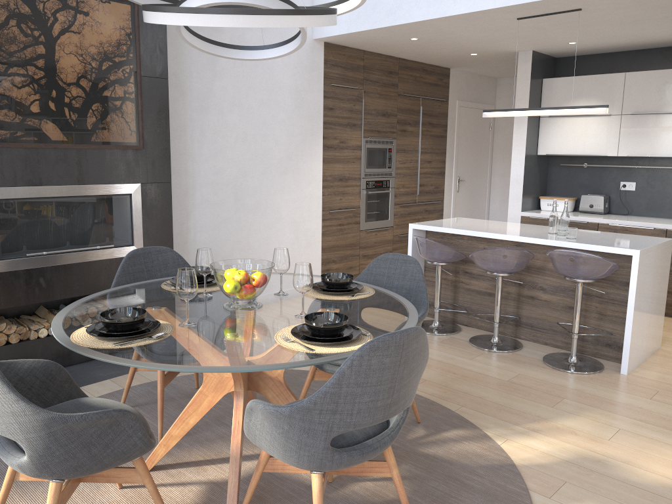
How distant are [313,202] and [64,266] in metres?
2.61

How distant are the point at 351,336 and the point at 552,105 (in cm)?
495

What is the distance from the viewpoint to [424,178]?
715 cm

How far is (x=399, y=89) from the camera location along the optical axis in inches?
259

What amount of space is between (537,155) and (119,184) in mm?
4384

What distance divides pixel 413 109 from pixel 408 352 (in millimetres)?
5378

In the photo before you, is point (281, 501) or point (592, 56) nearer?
point (281, 501)

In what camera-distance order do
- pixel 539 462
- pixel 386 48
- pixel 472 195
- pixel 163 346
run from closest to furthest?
pixel 163 346
pixel 539 462
pixel 386 48
pixel 472 195

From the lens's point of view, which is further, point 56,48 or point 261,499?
point 56,48

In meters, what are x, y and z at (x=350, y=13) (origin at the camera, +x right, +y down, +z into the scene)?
(0.13, -2.13, 5.19)

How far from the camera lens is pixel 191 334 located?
213 centimetres

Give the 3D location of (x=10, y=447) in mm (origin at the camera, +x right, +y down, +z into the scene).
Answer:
(-1071, 644, 1913)

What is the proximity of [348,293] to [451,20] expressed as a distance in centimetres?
294

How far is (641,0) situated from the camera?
3994 millimetres

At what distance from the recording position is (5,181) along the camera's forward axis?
3.47m

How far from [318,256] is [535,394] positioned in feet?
9.51

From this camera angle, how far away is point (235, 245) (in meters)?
5.17

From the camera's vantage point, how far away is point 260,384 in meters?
2.56

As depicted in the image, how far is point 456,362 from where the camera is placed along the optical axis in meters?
4.09

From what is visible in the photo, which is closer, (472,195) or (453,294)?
(453,294)

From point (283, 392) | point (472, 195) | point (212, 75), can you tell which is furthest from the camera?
point (472, 195)

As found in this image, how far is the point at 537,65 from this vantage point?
6.03 metres

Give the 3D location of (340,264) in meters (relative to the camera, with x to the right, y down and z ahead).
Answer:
(0.05, 0.14, 6.23)
